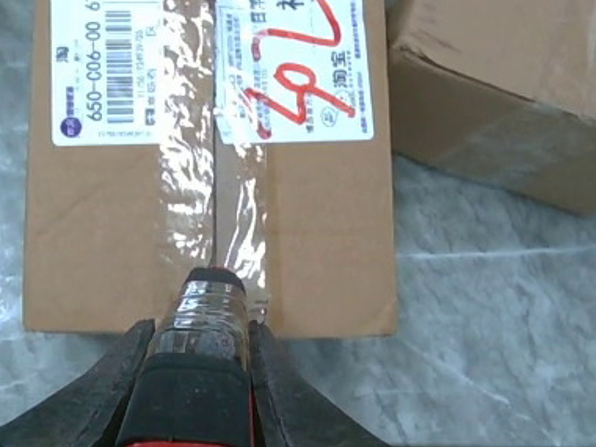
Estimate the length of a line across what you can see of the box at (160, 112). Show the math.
True size: about 14.4 cm
Edge pixels: (32, 112), (386, 112)
Size in the image = 386 - 32 = 354 px
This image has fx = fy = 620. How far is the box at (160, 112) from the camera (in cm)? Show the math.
Distance = focal length * true size / size in the image = 620 * 14.4 / 354 = 25.2 cm
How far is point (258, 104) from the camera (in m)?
0.251
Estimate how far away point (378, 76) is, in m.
0.258
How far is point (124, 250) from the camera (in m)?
0.238
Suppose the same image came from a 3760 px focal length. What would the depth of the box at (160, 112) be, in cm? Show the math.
Distance = focal length * true size / size in the image = 3760 * 14.4 / 354 = 152.9 cm
